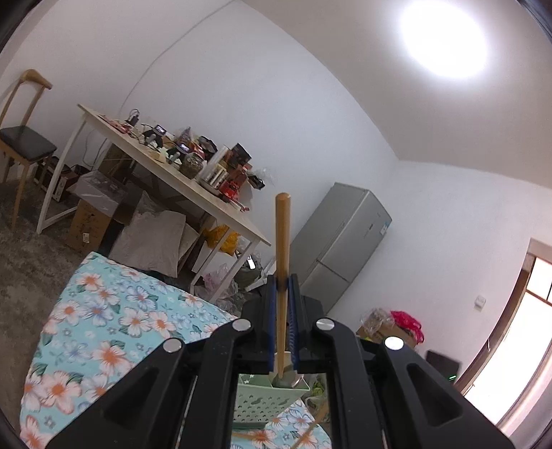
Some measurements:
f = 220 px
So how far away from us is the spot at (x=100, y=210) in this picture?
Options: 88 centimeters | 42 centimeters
88 centimeters
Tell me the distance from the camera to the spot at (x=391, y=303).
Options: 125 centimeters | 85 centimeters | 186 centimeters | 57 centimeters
186 centimeters
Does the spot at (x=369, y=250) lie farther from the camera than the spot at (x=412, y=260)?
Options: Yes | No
Yes
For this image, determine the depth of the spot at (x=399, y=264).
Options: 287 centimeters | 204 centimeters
204 centimeters
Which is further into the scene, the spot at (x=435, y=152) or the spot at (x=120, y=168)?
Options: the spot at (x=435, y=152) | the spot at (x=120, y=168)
the spot at (x=435, y=152)
